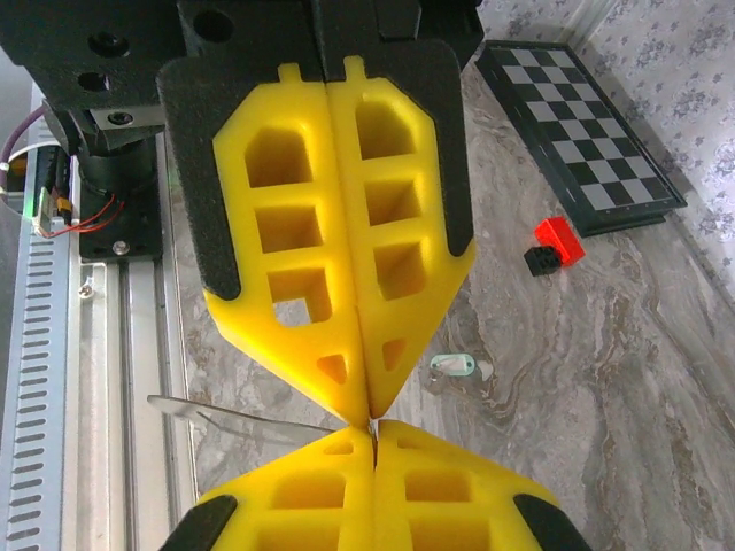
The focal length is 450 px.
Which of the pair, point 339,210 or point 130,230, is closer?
point 339,210

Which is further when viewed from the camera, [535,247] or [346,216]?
[535,247]

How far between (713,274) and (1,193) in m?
0.898

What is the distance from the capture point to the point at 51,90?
0.092m

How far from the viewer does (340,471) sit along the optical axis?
72mm

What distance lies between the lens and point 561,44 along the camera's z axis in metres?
0.779

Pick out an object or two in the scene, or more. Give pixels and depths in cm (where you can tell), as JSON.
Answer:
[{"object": "keyring", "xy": [451, 365]}, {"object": "key", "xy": [230, 416], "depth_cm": 38.3}]

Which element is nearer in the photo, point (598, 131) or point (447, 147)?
point (447, 147)

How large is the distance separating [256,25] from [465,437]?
0.422 metres

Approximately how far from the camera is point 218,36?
7.5cm

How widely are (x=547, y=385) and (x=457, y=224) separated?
0.454 meters

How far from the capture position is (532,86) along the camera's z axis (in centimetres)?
68.8

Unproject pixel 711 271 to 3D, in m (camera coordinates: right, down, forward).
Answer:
(0.513, -0.007, 0.665)

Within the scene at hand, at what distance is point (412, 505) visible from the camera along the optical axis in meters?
0.062

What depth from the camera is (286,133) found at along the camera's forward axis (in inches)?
2.94

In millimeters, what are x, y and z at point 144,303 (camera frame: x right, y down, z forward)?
(-206, 25, 410)

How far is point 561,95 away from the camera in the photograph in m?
0.697

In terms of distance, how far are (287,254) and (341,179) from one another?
0.016 meters
